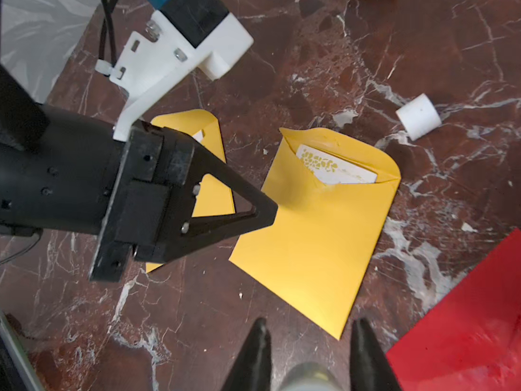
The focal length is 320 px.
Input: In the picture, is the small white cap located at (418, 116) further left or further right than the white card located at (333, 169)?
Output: Right
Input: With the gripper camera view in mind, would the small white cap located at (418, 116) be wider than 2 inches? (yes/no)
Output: No
